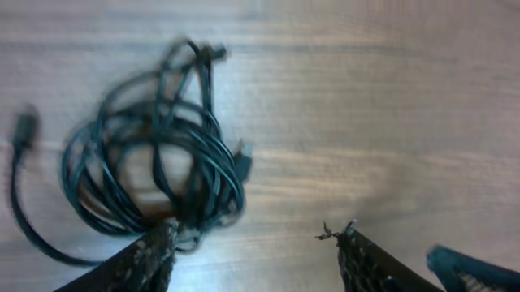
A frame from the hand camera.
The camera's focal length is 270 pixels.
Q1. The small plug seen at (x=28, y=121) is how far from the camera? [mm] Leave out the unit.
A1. 184

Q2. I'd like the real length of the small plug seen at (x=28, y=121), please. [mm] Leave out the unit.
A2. 31

